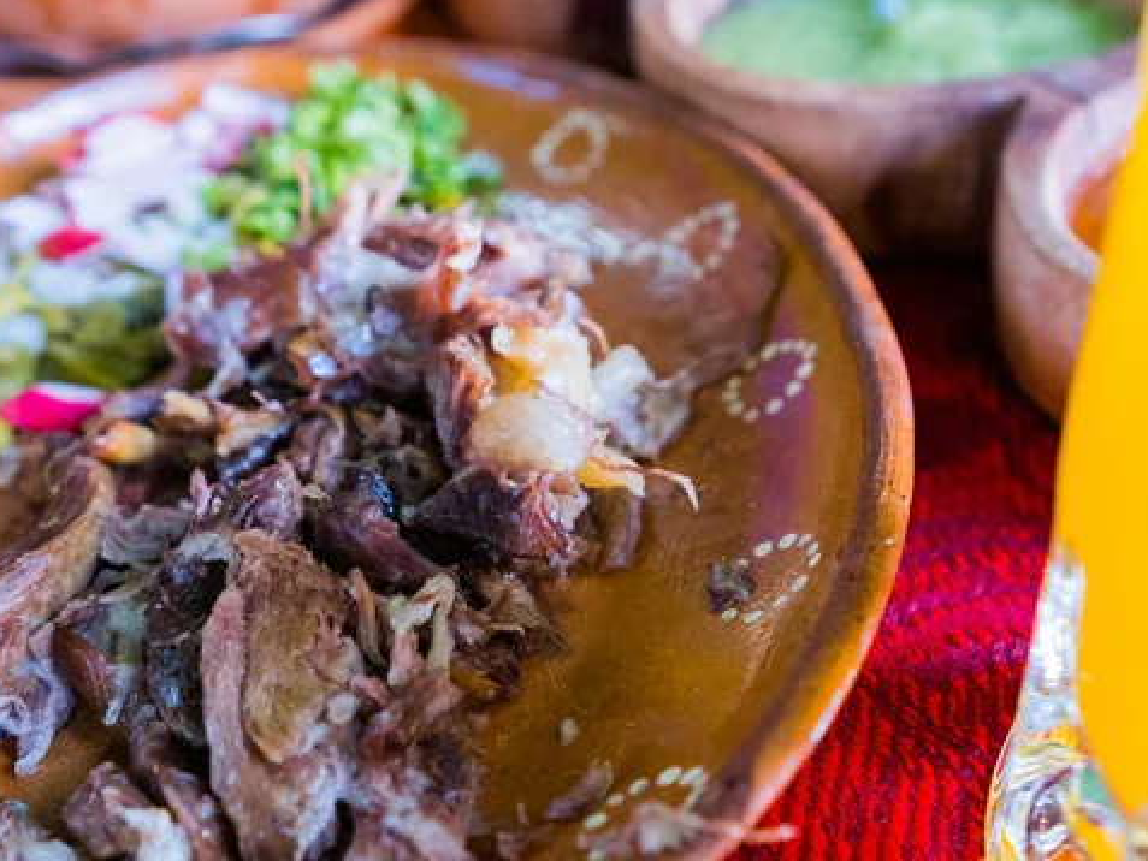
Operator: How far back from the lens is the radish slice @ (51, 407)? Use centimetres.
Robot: Approximately 38.5 cm
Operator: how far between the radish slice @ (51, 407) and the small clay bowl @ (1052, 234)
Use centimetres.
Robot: Approximately 19.9 cm
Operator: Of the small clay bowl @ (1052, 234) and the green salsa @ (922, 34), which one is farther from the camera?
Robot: The green salsa
